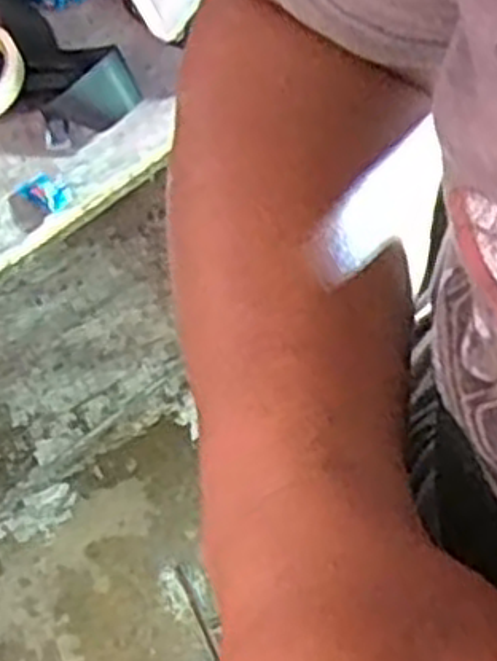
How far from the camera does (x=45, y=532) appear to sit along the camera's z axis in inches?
56.00

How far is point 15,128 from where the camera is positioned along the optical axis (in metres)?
0.850

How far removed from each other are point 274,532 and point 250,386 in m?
0.051

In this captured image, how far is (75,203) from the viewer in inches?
33.05

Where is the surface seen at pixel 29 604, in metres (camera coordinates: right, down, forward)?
(-0.298, 0.373, 1.375)

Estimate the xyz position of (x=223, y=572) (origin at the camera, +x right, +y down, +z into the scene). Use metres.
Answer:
(-0.006, 0.059, 0.249)

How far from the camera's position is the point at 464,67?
0.901ft

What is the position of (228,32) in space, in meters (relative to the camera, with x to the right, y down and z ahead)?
(-0.008, -0.108, 0.371)

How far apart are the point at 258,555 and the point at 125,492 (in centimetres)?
125.1

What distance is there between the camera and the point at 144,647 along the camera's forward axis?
136.7cm

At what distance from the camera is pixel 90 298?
160.2 cm

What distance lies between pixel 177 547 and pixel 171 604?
8.1 centimetres

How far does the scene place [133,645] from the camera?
1.368 m

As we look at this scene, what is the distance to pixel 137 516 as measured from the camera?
1.452 m

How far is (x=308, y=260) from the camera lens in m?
0.310

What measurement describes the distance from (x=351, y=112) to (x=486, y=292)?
0.115 m
